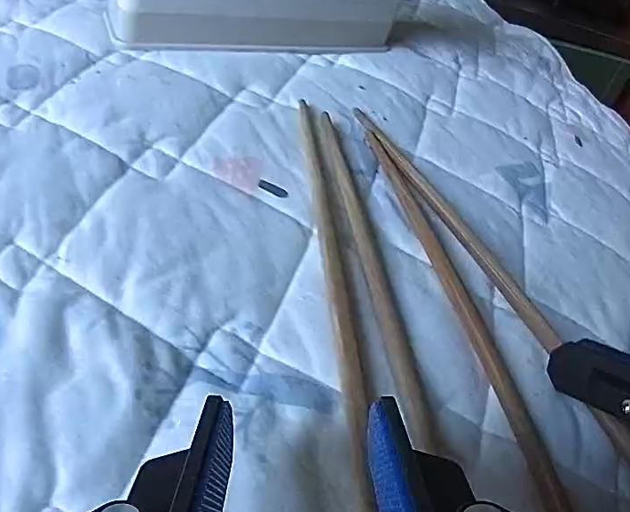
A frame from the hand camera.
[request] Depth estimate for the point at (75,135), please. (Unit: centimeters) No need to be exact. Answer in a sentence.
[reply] In camera coordinates, the point at (75,135) has a depth of 22 centimetres.
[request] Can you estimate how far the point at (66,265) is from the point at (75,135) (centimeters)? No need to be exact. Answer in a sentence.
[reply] A straight line from the point at (75,135) to the point at (66,265) would be 8 centimetres long.
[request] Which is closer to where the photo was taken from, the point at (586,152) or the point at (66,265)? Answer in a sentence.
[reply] From the camera's viewpoint, the closer of the point at (586,152) and the point at (66,265) is the point at (66,265).
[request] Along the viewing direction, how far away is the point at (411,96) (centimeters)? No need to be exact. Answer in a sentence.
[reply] In camera coordinates, the point at (411,96) has a depth of 33 centimetres.
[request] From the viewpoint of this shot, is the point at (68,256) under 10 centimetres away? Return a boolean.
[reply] false
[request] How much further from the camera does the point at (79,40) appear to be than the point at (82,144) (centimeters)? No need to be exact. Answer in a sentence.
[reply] The point at (79,40) is more remote from the camera than the point at (82,144) by 6 centimetres.
